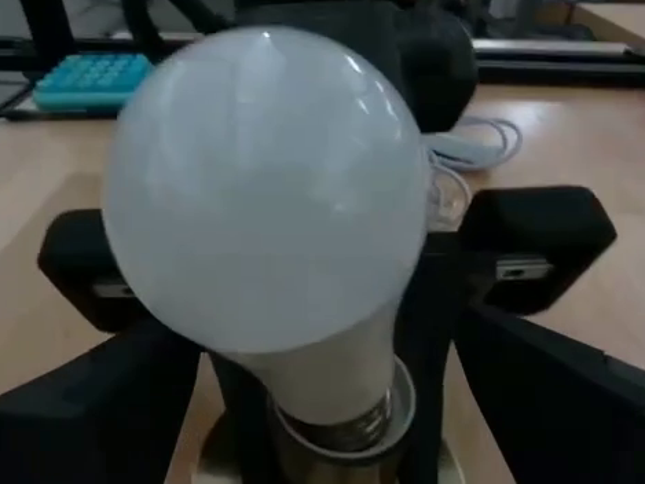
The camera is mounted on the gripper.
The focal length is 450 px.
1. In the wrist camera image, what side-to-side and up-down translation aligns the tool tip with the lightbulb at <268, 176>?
1cm to the left, then 4cm up
